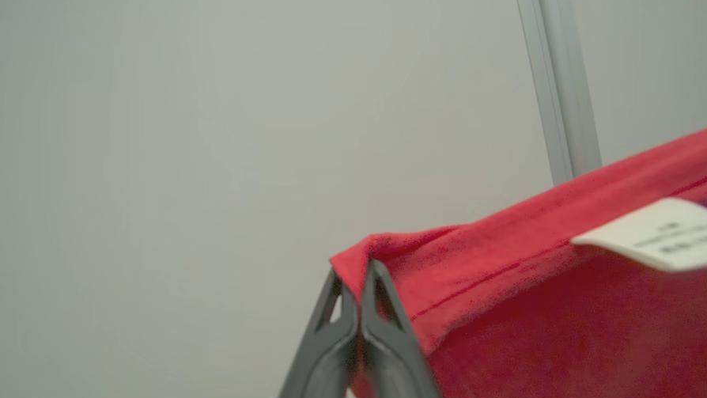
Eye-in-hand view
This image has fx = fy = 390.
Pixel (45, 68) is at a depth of 402 millimetres.
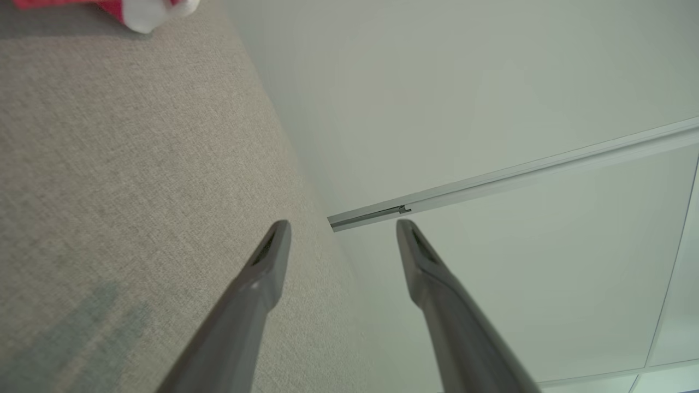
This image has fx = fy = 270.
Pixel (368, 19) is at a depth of 555 millimetres.
